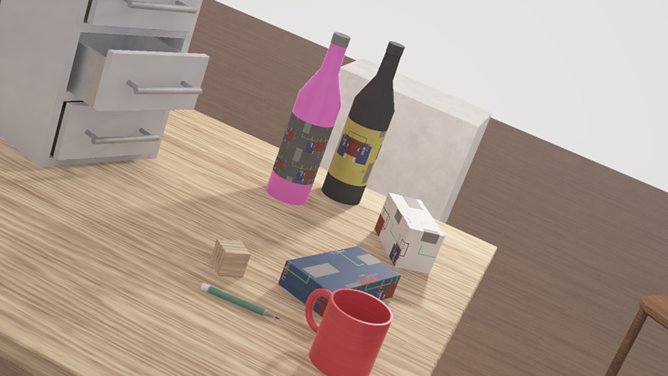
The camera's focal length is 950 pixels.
<question>Could you figure out which of the bottle at (309, 129) and the cube at (229, 258) is farther away?</question>
<answer>The bottle</answer>
<question>Find the distance between the pen at (236, 301) and the camera.</question>
<answer>1.25 m</answer>
<question>Could you figure out which of the surface at (665, 320) and the mug at (347, 334) is farther away?</question>
<answer>The surface at (665, 320)</answer>
<question>Compared with the surface at (165, 46), is the surface at (171, 254) farther from the camera? (yes/no)</question>
<answer>No</answer>
<question>Depth check: which is nearer the camera, the surface at (45, 89) or the surface at (386, 92)?</question>
<answer>The surface at (45, 89)</answer>
<question>Does the surface at (22, 153) lie farther from the camera than the surface at (349, 180)? (yes/no)</question>
<answer>No</answer>
<question>Say how far the bottle at (309, 129) is from the mug at (347, 334).</question>
<answer>0.52 m</answer>
